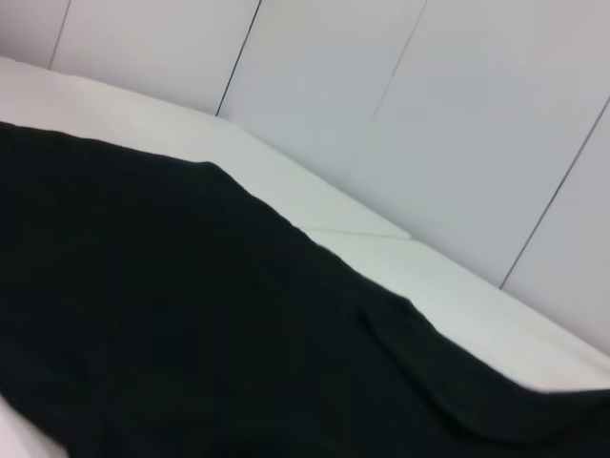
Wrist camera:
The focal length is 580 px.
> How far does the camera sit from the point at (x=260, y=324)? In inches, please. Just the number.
18.4
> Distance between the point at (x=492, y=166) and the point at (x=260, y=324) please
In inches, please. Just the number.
26.8
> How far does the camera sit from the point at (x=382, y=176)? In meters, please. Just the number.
1.137
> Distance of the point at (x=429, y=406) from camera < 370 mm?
No
